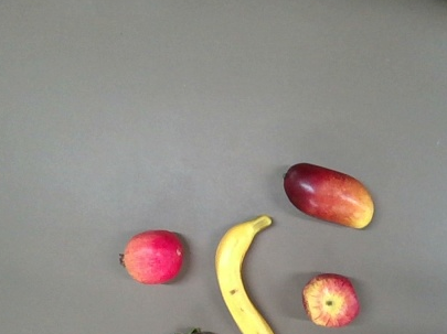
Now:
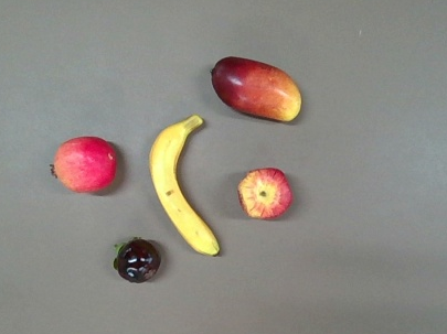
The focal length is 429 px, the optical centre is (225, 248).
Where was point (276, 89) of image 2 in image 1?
[349, 199]
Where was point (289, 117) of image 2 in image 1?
[361, 225]
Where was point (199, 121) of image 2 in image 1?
[268, 222]
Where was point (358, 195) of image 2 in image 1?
[429, 306]
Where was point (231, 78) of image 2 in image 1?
[303, 185]
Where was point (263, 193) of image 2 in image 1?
[329, 302]
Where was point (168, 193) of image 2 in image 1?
[232, 292]
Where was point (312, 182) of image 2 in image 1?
[381, 289]
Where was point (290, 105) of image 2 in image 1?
[363, 215]
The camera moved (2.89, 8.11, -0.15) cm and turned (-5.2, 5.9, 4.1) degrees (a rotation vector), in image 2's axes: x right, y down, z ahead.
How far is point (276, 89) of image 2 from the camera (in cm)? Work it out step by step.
In image 1: (349, 199)
Lens distortion: small
With the camera's turn undone = (349, 199) rotated by (5.2, -5.9, -4.1) degrees = (299, 154)
Shift in y = 154 - 89 = 65 px
Pixels from centre = 154 - 248 = -94 px
Depth = (focal length × move down - pixels from centre × move ahead) / shift = (429 × 8.11 - (-94) × (-0.15)) / 65 = (3479.19 - 14.1) / 65 = 3465.09 / 65 = 53.3 cm
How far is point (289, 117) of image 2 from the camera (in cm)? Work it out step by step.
In image 1: (361, 225)
Lens distortion: small
With the camera's turn undone = (361, 225) rotated by (5.2, -5.9, -4.1) degrees = (312, 179)
Shift in y = 179 - 117 = 62 px
Pixels from centre = 179 - 248 = -69 px
Depth = (focal length × move down - pixels from centre × move ahead) / shift = (429 × 8.11 - (-69) × (-0.15)) / 62 = (3479.19 - 10.35) / 62 = 3468.84 / 62 = 55.9 cm
